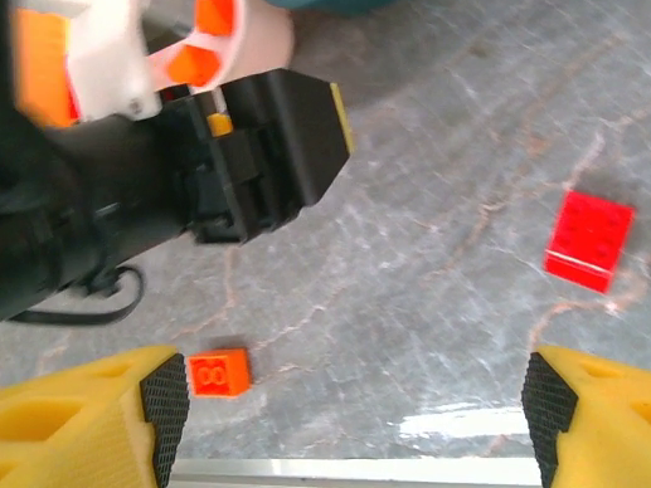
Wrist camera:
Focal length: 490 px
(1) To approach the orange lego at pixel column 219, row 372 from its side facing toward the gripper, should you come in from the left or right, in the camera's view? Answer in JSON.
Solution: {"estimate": "right"}
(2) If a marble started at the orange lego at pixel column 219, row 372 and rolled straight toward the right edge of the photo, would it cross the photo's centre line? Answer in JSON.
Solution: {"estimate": "yes"}
